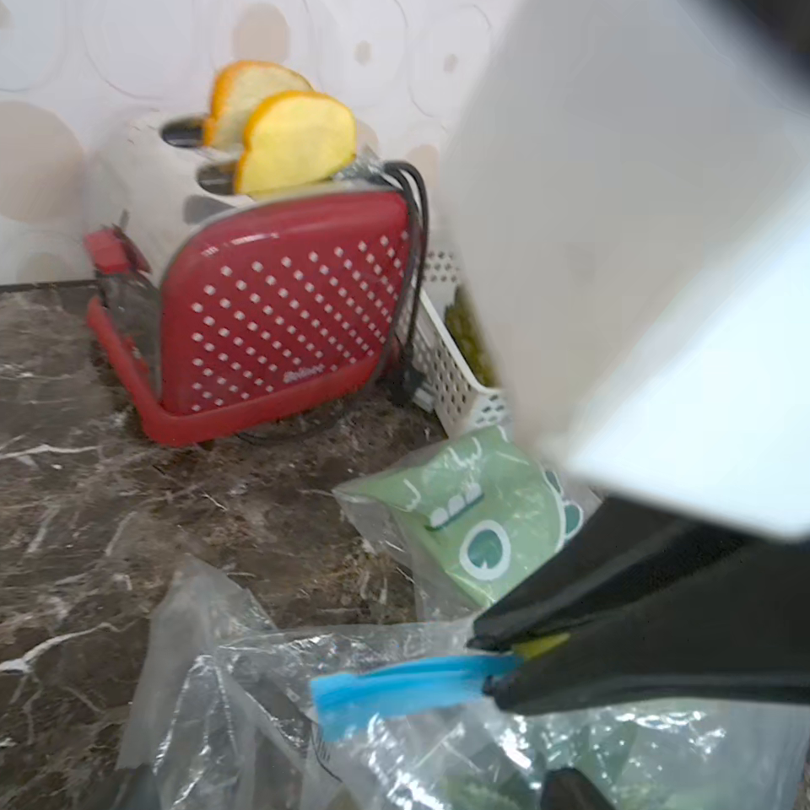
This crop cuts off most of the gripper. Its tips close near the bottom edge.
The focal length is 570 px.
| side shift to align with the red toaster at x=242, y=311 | left: 76 millimeters |
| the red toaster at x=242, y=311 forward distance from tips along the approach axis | 369 millimeters |
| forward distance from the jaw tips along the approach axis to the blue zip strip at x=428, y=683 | 34 millimeters |
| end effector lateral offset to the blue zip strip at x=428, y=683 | right: 19 millimeters |
